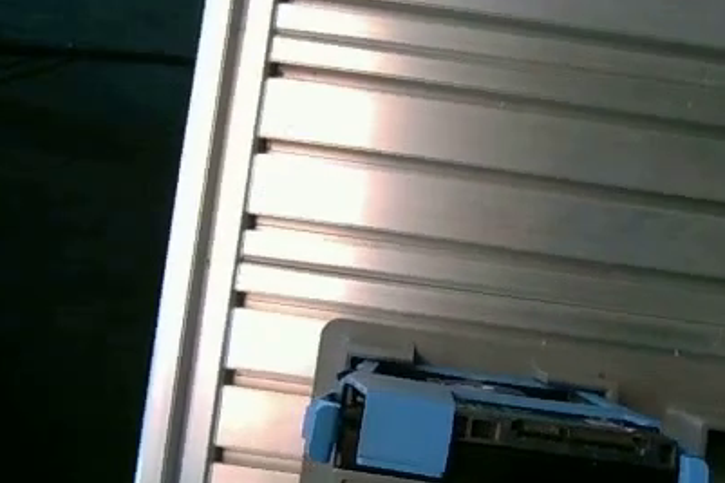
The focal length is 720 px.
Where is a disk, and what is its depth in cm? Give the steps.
Location: (507, 449)
Edges: (310, 406), (705, 466)
Size in pixels = √((705 − 310)² + (466 − 406)²) = 400 px
True size ≈ 11.2 cm
Distance from the camera = focal length × true size / size in pixels = 720 × 11.2 / 400 = 20.2 cm
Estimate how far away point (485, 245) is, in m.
0.366
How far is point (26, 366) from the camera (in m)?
1.141
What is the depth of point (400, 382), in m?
0.235
